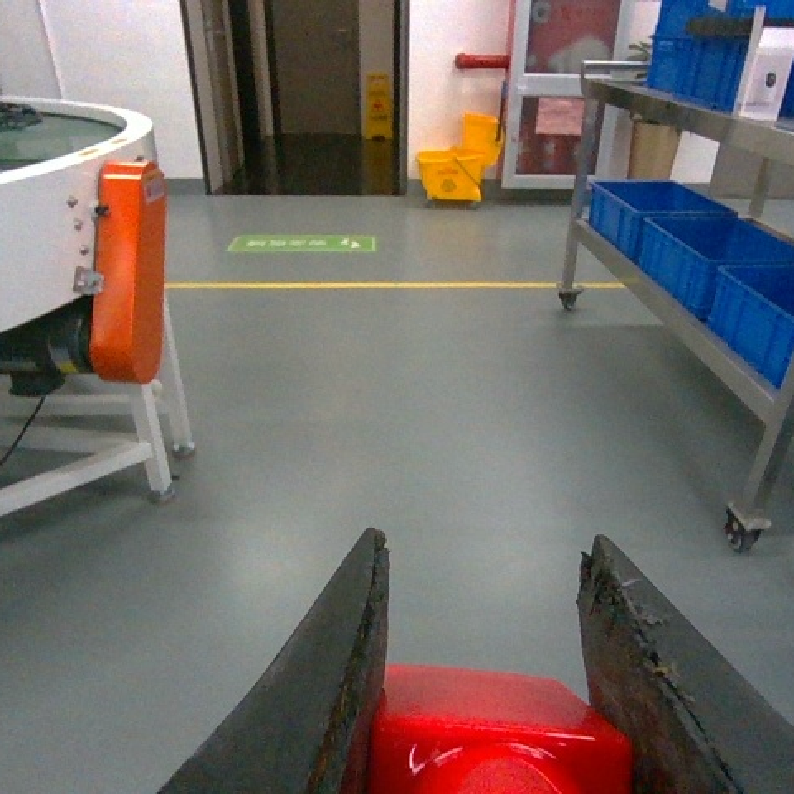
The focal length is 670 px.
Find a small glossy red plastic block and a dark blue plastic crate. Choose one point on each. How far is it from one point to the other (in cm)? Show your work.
Small glossy red plastic block: pixel (455, 731), depth ≈ 7.7 cm
Dark blue plastic crate: pixel (621, 207), depth ≈ 225.0 cm
Difference in the image plane ≈ 101.2 cm
Depth difference = 225.0 - 7.7 = 217.3 cm
Total distance = sqrt(difference in the image plane^2 + depth difference^2) = sqrt(101.2^2 + 217.3^2) = 239.7 cm
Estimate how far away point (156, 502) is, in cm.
169.4
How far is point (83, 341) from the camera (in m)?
1.317
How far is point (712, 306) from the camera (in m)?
1.778
